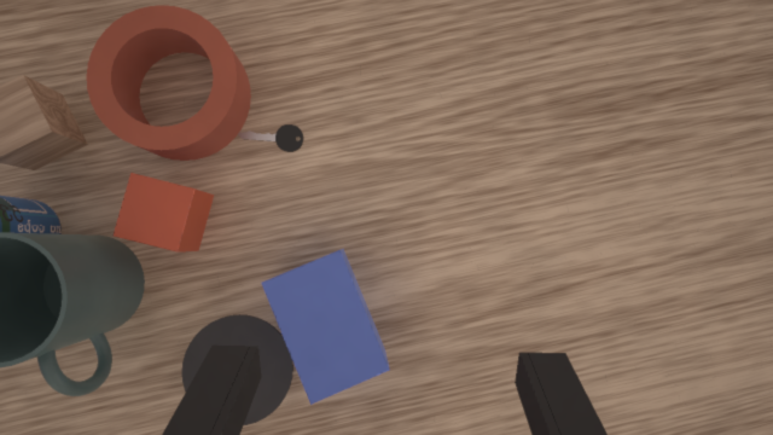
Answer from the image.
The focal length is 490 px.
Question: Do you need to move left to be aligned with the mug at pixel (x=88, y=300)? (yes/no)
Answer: yes

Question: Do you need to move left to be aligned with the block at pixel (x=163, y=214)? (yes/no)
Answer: yes

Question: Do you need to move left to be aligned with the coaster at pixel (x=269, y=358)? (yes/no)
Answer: yes

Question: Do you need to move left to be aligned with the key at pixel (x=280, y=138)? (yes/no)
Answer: yes

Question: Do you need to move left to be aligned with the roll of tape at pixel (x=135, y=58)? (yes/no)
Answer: yes

